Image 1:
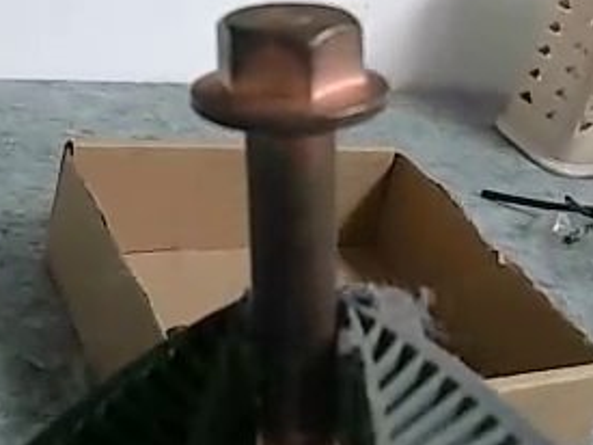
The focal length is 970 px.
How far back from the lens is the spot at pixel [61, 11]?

50.5 cm.

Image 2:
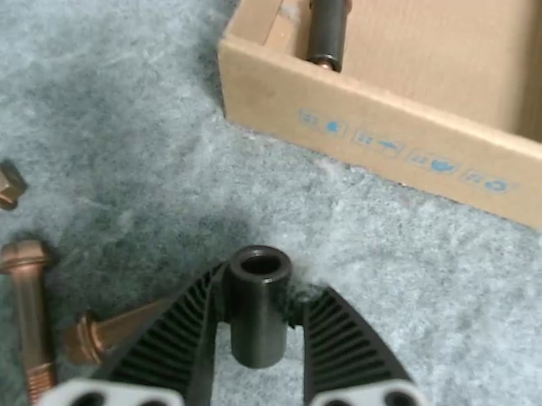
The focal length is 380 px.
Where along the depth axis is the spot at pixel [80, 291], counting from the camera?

14.9 cm.

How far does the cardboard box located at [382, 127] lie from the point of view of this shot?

13.8 cm.

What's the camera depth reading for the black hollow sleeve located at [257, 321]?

10.7 cm.

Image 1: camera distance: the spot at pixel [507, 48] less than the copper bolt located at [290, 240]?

No.

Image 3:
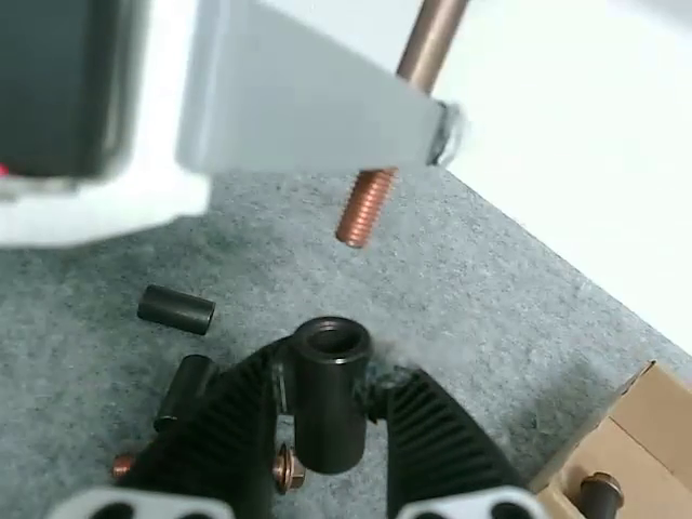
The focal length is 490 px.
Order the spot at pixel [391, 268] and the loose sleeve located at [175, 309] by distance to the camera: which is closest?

The loose sleeve located at [175, 309].

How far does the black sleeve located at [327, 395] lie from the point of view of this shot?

10.7 cm.

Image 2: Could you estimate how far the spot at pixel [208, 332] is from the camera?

9.6 cm.

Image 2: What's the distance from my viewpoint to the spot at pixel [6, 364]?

13.9 cm.

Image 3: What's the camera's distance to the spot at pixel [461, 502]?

7.4 cm.

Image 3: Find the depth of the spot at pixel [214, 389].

10.0 cm.

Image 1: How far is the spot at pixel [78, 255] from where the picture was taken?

34.6 cm.

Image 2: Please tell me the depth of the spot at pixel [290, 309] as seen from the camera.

11.1 cm.

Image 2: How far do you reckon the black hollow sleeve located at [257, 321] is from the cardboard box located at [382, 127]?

8.1 cm.

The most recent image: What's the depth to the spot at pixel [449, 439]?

9.1 cm.

